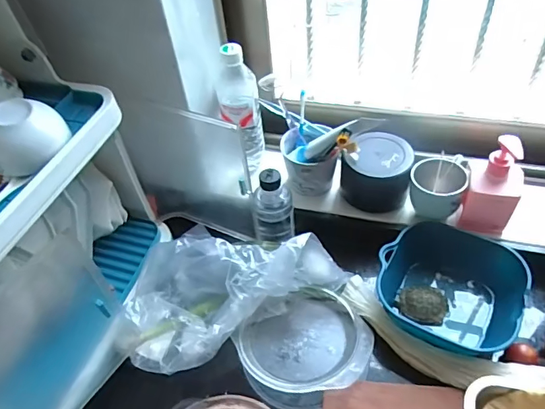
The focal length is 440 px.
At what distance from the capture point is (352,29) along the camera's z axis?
82.4 centimetres

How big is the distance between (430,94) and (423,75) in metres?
0.05

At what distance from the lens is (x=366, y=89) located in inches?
35.95

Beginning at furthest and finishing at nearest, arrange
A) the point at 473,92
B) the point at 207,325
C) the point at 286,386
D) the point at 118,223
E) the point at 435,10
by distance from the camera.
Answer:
1. the point at 473,92
2. the point at 435,10
3. the point at 118,223
4. the point at 207,325
5. the point at 286,386

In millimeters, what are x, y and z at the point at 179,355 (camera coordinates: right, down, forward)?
(-125, 204, 590)

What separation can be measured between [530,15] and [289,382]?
0.69m

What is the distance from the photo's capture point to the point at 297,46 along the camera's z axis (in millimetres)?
857

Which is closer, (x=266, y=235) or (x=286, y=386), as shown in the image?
(x=286, y=386)

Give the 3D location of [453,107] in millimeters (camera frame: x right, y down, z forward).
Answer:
(364, -194, 883)

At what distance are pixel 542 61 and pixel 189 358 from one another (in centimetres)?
76.1

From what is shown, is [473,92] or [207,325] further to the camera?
[473,92]

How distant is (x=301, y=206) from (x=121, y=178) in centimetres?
28.1

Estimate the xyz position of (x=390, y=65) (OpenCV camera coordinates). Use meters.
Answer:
(0.230, -0.270, 0.854)

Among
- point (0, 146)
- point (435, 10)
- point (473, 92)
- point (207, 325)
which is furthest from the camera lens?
point (473, 92)

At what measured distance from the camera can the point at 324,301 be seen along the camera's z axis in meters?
0.66

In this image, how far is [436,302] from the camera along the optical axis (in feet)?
2.00

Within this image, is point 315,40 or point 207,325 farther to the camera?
point 315,40

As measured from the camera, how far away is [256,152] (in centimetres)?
75.3

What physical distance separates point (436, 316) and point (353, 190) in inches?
8.85

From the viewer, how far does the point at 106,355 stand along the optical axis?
59.1 centimetres

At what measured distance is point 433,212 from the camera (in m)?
0.65

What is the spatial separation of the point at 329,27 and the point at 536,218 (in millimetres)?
606

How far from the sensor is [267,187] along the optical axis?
0.62m
